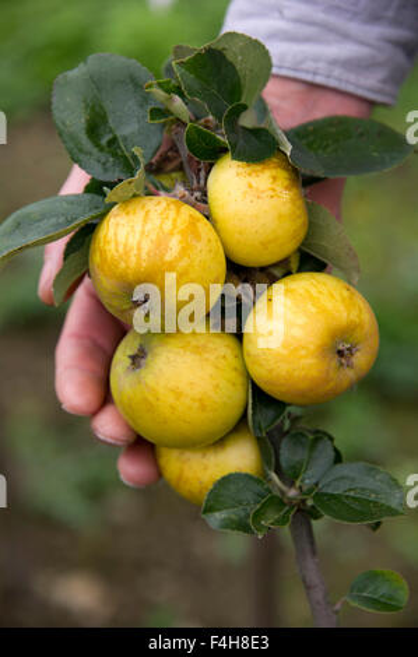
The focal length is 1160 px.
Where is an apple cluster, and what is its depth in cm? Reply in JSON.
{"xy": [224, 362], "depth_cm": 54.1}
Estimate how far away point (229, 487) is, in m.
0.534
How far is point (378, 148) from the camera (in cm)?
56.3
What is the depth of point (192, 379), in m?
0.535
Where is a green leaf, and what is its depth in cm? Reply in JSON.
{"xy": [105, 115], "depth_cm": 55.8}
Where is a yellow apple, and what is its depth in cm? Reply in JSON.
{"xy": [309, 338], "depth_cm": 51.8}
